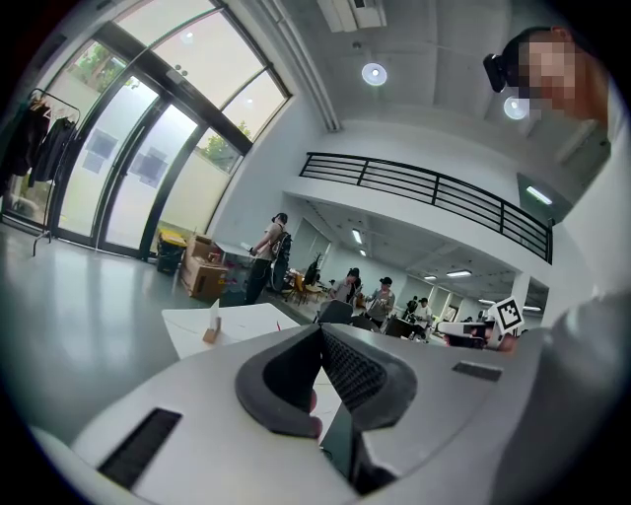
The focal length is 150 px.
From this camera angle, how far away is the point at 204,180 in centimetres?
216.3

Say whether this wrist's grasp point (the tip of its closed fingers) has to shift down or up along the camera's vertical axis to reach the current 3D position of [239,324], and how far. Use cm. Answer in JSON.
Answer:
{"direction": "down", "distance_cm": 30.6}

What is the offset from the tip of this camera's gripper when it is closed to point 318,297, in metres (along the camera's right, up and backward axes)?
(0.032, -1.714, -5.439)

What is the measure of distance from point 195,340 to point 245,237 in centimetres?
292.1

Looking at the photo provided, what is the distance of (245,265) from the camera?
272.3 centimetres

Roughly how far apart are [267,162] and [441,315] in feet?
24.385

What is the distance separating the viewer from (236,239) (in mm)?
2844

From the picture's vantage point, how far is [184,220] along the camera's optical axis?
210.0 centimetres

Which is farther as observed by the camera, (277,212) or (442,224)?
(277,212)

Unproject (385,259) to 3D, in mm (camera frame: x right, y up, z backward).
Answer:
(2519, -322, -5234)

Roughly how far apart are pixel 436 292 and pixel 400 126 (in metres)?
5.670

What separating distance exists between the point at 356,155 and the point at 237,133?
267.5cm

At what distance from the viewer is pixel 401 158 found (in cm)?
274.3

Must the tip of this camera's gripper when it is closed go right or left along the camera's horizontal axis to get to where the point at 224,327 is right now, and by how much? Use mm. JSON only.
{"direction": "left", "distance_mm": 424}

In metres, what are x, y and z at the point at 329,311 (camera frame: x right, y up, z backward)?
(0.156, -0.791, -1.881)

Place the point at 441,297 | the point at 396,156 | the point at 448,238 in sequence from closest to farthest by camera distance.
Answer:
the point at 448,238 → the point at 396,156 → the point at 441,297

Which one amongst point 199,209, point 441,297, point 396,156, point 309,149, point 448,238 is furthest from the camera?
point 441,297

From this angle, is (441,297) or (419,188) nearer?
(419,188)

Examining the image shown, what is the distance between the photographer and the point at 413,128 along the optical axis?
265.8cm

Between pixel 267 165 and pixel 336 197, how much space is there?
64.61 inches

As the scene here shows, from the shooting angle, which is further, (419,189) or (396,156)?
(396,156)

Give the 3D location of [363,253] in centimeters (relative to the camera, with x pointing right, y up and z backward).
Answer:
(172.8, -10.5, -553.6)

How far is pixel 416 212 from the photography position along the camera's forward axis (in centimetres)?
227.3

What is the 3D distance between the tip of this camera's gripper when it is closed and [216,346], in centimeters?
58.8

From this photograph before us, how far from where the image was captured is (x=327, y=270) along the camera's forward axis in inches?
234.90

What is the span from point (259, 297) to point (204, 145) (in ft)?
10.034

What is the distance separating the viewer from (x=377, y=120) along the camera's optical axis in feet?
10.099
